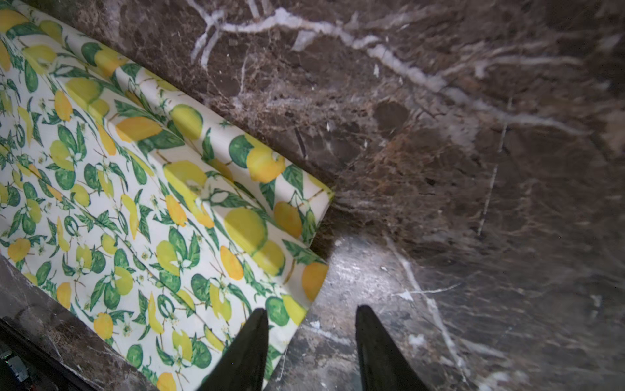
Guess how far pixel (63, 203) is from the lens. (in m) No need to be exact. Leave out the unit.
0.19
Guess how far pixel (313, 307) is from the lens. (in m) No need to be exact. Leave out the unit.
0.14
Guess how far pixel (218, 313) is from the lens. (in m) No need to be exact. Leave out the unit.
0.14
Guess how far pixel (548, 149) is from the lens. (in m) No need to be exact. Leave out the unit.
0.09
